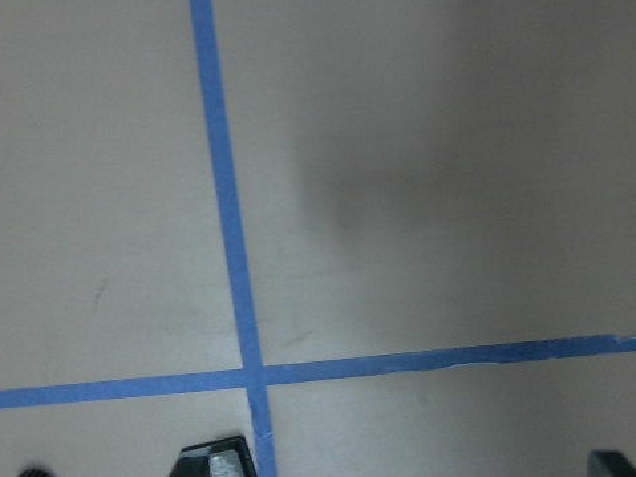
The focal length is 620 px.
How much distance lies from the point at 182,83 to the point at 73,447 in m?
0.192

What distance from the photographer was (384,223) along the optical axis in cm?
28.5

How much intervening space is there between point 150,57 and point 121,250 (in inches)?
3.55

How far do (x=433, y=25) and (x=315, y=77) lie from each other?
5.6 centimetres

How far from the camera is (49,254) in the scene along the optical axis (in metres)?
0.301

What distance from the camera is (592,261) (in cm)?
28.1

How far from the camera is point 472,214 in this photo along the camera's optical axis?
0.922 ft

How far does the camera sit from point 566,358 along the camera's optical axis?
0.291m

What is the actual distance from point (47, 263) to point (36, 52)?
97 mm

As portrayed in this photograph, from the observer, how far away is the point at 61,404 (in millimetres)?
315

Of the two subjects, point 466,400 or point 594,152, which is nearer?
point 594,152

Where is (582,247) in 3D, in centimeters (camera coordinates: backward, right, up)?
(-28.0, 12.2, -0.4)

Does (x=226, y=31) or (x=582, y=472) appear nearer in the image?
(x=226, y=31)

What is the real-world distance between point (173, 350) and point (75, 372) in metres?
0.052

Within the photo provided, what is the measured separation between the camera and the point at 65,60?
0.925 feet

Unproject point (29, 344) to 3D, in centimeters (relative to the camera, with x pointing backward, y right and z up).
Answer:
(-31.1, -14.2, -5.3)

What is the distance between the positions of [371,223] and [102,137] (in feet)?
0.424

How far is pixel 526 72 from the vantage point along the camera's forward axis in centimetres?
26.7

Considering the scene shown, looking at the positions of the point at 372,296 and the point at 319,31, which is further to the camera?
the point at 372,296

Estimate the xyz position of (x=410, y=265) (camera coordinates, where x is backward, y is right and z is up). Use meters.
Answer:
(-0.288, 0.044, -0.013)

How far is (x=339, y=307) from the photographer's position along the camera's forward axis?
0.295 m
